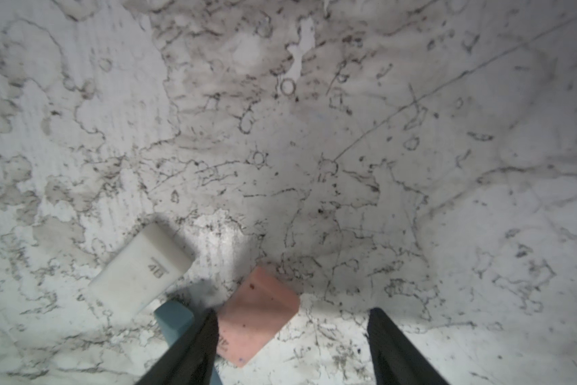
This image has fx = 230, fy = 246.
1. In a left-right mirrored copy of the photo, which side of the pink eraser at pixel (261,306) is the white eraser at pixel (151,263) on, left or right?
right
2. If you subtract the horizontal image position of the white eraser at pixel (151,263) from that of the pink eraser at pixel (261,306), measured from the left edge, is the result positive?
yes
